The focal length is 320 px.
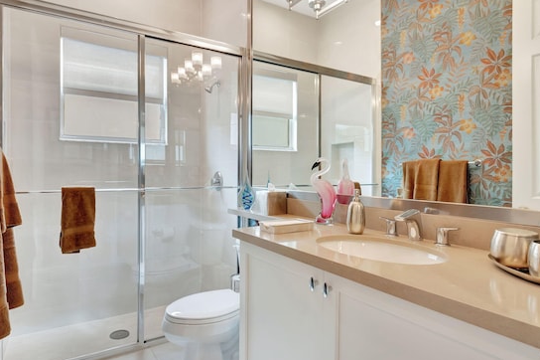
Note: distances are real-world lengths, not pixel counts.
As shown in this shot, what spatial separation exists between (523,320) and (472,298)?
100mm

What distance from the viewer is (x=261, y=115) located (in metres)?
2.46

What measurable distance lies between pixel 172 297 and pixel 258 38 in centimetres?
219

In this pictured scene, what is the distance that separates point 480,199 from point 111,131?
93.3 inches

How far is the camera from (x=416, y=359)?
764 mm

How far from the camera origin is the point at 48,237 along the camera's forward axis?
2.17 metres

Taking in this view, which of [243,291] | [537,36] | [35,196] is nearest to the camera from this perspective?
[537,36]

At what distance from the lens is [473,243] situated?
1.12m

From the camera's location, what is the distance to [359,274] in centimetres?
87

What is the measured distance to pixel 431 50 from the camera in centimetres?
131

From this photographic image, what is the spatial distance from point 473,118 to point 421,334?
2.62 ft

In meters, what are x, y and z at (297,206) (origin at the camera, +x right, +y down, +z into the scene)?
(0.16, 0.16, 1.90)

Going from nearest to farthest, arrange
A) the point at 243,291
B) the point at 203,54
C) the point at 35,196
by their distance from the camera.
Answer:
the point at 243,291, the point at 35,196, the point at 203,54

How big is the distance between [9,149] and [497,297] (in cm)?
257

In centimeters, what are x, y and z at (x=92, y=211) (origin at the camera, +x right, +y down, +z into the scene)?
(-109, 19, 188)

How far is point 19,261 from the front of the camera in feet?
6.76

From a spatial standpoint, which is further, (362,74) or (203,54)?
(203,54)

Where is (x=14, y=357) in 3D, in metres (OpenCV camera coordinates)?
(-1.56, 1.08, 1.82)

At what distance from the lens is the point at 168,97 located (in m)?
2.54

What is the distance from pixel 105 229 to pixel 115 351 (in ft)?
2.90

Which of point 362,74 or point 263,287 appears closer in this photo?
point 263,287

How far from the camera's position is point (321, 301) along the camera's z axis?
101 cm
